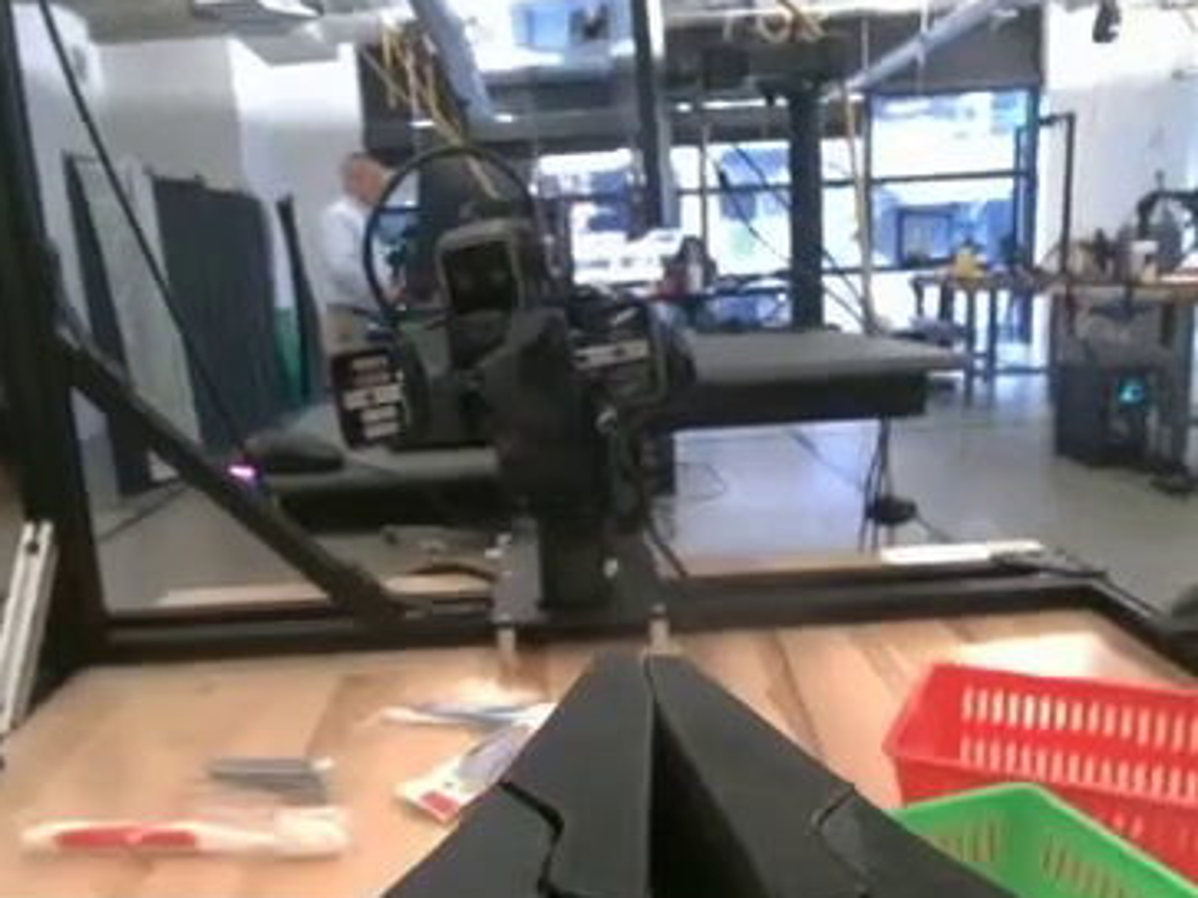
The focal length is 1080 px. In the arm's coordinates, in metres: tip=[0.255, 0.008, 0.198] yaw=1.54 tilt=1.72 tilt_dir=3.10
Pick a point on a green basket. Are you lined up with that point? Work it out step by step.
Green basket: at (1014, 833)
Spot straight below the gripper: below the picture
Offset right in the picture: about 0.157 m
Offset up in the picture: about 0.274 m
Picture right, in the arm's axes = (cos(yaw), sin(yaw)) = (cos(1.54), sin(1.54)) = (0.031, 1.000)
Picture up, in the arm's axes = (-sin(yaw), cos(yaw)) = (-1.000, 0.031)
Move = offset right * picture right + offset up * picture up = 0.157 * (0.031, 1.000) + 0.274 * (-1.000, 0.031) = (-0.269, 0.165) m
Target = tip + move = (0.255, 0.008) + (-0.269, 0.165) = (-0.014, 0.173) m
Length of the move = sqrt((-0.269)^2 + 0.165^2) = 0.316 m
Lined up (within 0.02 m)? 0.316 >= 0.02, so no
